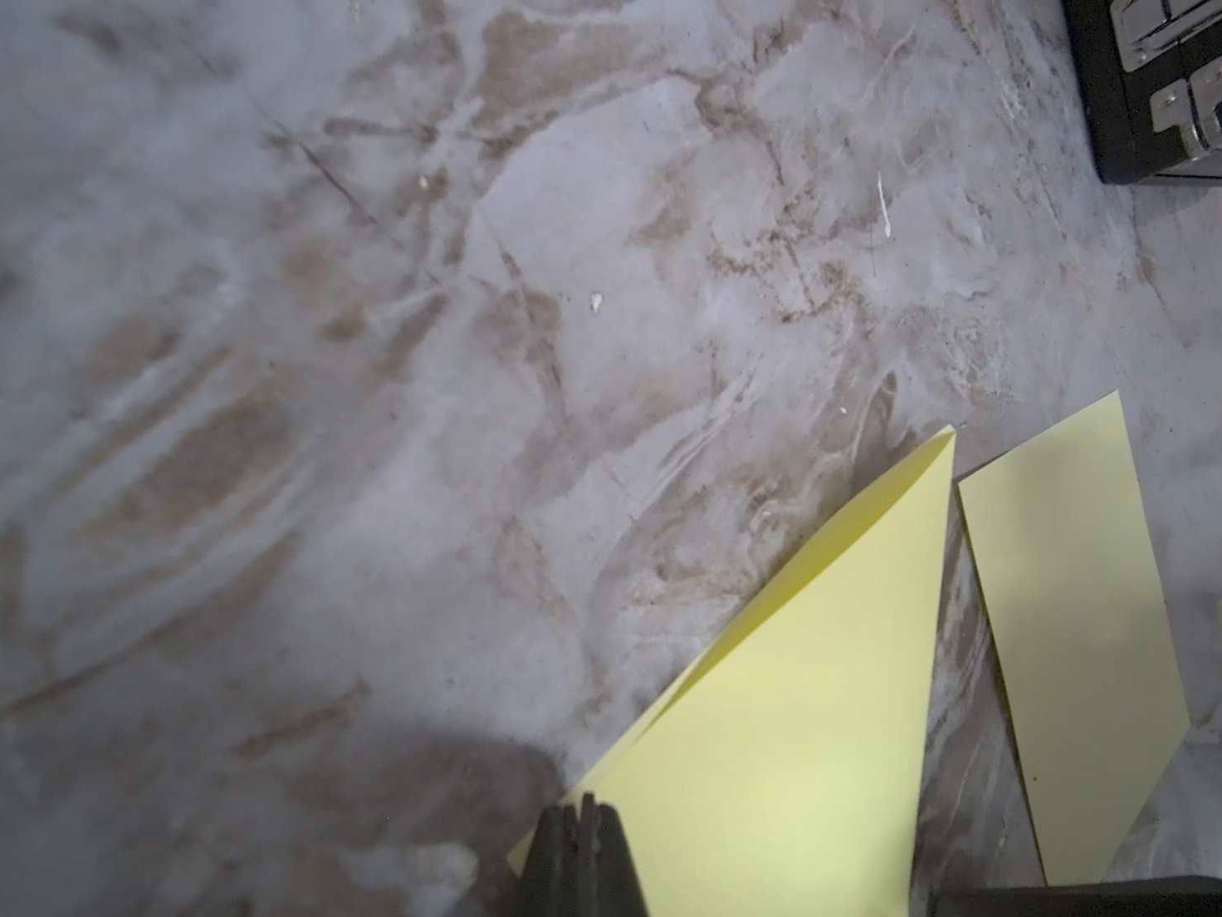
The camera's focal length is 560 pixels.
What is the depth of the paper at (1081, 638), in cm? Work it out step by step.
True size: about 13.1 cm
Opposite edges: (1037, 436), (1125, 834)
Size in pixels = sqrt((1125 - 1037)^2 + (834 - 436)^2) = 408 px
Distance from the camera = focal length * true size / size in pixels = 560 * 13.1 / 408 = 18.0 cm
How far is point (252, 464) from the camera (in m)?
0.07
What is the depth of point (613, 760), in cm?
9.5
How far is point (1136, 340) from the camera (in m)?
0.22
